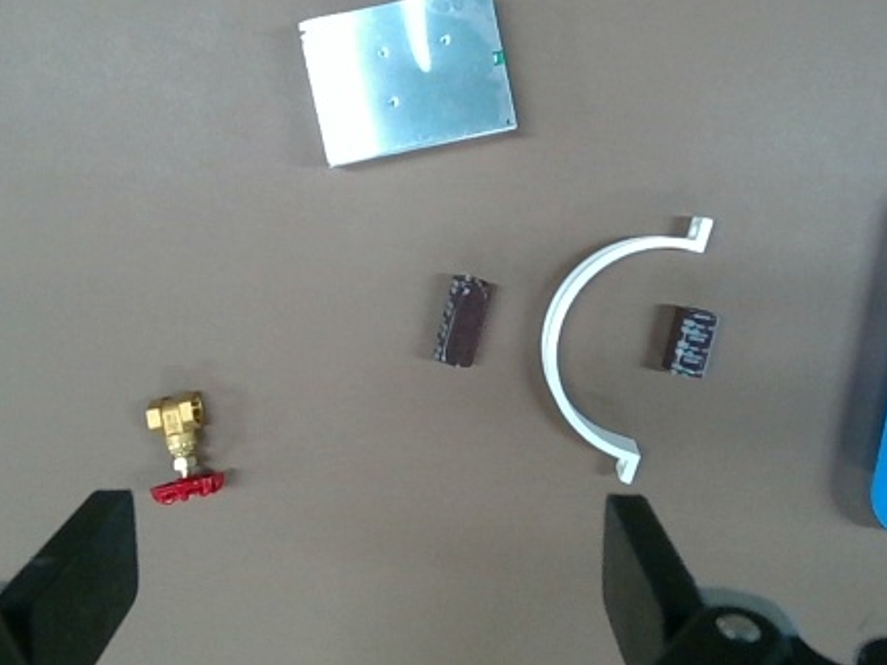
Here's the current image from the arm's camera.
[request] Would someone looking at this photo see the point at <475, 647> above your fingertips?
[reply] no
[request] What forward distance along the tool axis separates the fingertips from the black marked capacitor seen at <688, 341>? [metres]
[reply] 0.395
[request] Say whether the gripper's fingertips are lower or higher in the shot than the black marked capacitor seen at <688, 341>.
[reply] lower
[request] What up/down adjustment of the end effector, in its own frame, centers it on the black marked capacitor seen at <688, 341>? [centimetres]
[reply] 4.7 down
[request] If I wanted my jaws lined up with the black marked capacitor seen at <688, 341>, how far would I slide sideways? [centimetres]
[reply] 20.0 to the right
